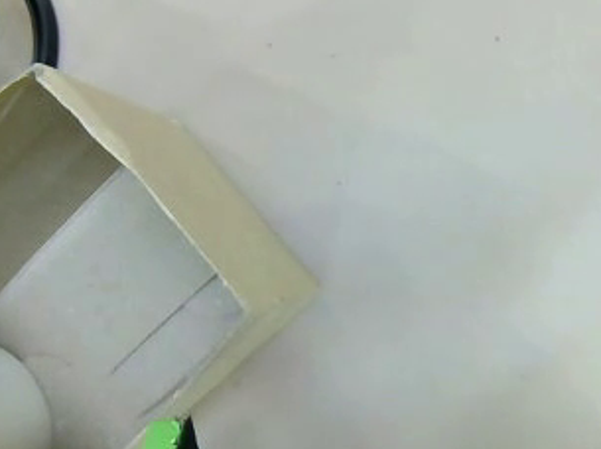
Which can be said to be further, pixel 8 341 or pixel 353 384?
pixel 8 341

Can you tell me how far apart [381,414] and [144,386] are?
8.8cm

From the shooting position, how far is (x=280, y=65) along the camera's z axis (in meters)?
0.26

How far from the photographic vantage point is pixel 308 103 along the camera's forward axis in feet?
0.82

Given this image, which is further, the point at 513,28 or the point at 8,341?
the point at 8,341

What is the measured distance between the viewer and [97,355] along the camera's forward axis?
0.859 feet

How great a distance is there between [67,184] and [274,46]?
90mm

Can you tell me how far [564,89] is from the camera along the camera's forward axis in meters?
0.23

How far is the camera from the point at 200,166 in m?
0.23

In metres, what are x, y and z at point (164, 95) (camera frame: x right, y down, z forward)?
(-0.052, -0.049, 0.264)

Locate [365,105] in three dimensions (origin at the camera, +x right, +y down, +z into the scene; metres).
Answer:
(0.022, -0.042, 0.247)

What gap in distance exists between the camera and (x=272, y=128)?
253mm

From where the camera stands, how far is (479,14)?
24.0 centimetres

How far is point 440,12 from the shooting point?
0.24 metres

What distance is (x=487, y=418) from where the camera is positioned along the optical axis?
0.23 m

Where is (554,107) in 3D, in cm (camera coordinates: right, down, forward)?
(8.6, -4.1, 23.2)

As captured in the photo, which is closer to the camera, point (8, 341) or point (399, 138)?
point (399, 138)

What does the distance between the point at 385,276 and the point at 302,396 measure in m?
0.05

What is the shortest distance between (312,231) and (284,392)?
5.7 cm

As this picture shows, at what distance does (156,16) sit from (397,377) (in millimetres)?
163

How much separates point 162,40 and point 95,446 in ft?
0.52
